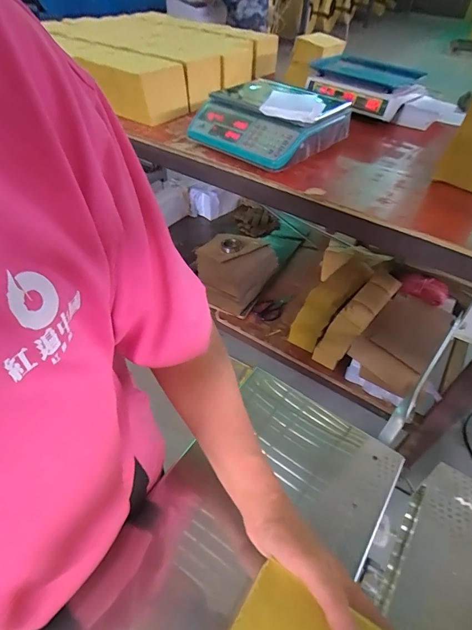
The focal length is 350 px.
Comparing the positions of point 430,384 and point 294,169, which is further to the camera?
point 430,384

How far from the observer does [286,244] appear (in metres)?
1.54

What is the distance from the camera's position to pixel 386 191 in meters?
0.77

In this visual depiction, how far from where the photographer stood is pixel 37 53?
162 millimetres

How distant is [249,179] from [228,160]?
71 millimetres

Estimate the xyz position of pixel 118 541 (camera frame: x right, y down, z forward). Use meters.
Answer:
(-0.142, 0.275, 0.425)

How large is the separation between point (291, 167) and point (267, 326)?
0.52 metres

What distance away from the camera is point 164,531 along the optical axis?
534 millimetres

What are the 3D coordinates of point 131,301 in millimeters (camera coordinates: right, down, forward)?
(-80, -10, 269)

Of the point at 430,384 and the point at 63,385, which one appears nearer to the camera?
the point at 63,385

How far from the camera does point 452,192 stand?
777 mm

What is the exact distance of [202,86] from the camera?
102.6 centimetres

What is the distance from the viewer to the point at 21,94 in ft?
0.51

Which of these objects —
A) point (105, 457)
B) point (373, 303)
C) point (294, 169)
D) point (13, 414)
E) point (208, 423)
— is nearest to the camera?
point (13, 414)

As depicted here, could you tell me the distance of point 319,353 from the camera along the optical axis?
104.8 cm

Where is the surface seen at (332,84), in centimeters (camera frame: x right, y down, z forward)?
(28.0, -66.5, 101.4)

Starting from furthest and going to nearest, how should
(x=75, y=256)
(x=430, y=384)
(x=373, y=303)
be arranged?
(x=373, y=303) > (x=430, y=384) > (x=75, y=256)

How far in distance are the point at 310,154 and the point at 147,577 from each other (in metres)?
0.88

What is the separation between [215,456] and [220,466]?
11mm

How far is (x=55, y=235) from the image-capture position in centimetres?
18.8

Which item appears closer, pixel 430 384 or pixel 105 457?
pixel 105 457

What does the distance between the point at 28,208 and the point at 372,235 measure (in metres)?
0.70

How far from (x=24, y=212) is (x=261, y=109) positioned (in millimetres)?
754
